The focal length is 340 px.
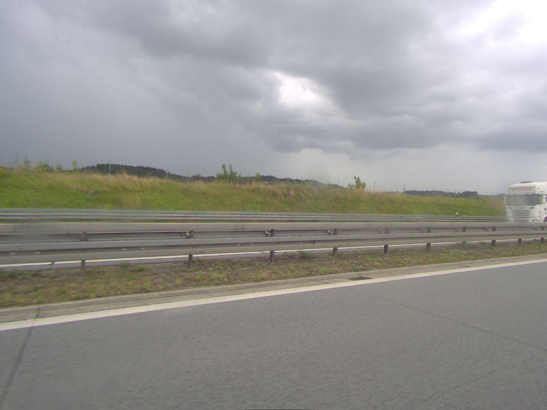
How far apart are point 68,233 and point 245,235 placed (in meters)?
3.44

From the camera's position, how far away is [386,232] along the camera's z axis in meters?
9.71

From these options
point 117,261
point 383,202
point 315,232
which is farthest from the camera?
point 383,202

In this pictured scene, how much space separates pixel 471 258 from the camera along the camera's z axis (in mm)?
10246

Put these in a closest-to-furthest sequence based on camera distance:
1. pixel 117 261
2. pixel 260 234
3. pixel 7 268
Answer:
pixel 7 268 < pixel 117 261 < pixel 260 234

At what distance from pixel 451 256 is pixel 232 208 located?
637 inches

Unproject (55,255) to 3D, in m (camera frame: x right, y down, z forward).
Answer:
(-3.71, 0.83, 5.82)

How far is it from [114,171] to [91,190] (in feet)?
8.52

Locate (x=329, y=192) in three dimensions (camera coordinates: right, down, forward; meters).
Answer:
(5.38, -1.13, 32.12)

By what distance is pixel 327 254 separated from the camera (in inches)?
354

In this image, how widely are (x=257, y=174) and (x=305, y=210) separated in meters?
12.8

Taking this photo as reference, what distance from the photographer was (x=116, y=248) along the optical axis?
6.32 m

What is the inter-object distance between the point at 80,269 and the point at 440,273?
7574 mm

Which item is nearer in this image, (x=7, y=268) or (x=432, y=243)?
(x=7, y=268)

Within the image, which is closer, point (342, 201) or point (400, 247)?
point (400, 247)

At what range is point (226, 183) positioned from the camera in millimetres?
28111

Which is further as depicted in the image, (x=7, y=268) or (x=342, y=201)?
(x=342, y=201)

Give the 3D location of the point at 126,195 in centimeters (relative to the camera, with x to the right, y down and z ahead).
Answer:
(-989, -60, 2286)

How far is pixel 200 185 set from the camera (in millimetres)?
26687

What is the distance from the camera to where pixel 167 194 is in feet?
80.3

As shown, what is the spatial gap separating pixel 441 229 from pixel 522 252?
3069 millimetres

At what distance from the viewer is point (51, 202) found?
20.3 m

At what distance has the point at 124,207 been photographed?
2053cm
